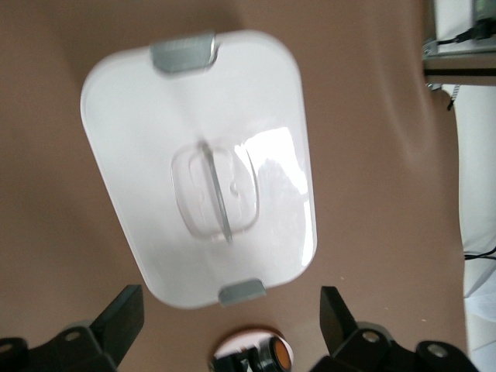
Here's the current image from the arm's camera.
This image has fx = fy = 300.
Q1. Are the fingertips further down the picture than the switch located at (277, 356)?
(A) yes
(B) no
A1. (B) no

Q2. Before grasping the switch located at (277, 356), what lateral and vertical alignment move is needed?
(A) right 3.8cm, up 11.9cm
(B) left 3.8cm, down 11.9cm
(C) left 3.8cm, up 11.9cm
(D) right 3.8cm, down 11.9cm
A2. (D) right 3.8cm, down 11.9cm

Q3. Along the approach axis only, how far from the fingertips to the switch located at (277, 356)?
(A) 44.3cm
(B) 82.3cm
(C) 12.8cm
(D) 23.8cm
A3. (C) 12.8cm

